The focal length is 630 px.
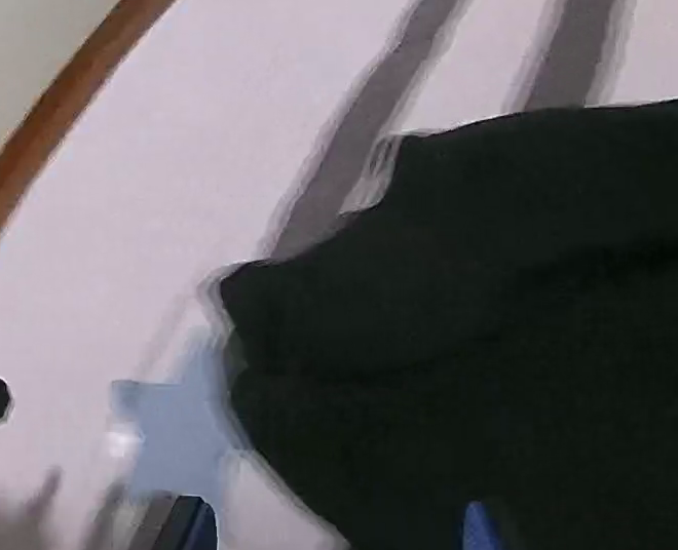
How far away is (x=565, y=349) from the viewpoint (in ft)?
0.709

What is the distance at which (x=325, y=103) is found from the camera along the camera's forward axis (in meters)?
0.367

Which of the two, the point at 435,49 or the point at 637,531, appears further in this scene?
the point at 435,49

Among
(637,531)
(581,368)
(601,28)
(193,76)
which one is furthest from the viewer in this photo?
(193,76)

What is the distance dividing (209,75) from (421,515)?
35.5 cm

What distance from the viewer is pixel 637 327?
8.16 inches

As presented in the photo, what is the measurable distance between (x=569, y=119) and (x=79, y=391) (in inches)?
11.04

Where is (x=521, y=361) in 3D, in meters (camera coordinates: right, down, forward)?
(0.066, 0.030, 0.221)

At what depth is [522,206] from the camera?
9.69 inches

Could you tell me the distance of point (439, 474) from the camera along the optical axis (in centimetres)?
21.1

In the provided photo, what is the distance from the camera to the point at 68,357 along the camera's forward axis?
1.123ft

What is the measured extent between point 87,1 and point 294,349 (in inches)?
74.44

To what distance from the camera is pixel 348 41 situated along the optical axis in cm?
39.5

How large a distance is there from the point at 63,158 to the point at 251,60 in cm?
17.9

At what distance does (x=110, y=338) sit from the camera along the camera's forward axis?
0.334 m

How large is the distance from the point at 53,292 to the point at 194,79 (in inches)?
7.39

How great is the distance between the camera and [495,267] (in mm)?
240

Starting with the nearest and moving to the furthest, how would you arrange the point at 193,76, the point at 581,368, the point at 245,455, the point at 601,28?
the point at 581,368 → the point at 245,455 → the point at 601,28 → the point at 193,76

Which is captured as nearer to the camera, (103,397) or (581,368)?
(581,368)

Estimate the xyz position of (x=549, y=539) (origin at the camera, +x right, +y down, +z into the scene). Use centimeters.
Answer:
(6.8, 8.4, 18.3)

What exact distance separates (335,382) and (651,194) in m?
0.146

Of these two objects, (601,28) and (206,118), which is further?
(206,118)

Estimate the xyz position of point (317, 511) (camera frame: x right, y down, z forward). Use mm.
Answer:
(-8, 89, 227)
